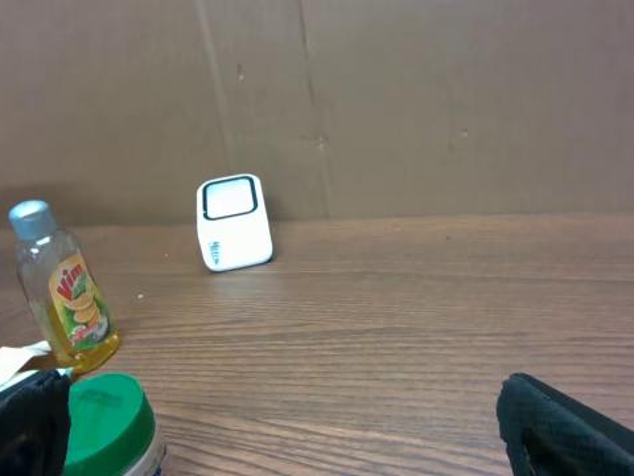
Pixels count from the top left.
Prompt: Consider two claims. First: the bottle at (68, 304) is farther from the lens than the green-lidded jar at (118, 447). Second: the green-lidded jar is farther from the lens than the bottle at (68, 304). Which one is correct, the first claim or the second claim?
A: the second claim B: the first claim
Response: B

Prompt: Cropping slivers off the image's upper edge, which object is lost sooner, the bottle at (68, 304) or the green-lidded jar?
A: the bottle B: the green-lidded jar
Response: A

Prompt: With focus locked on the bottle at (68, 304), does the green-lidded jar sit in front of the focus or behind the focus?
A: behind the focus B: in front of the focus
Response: B

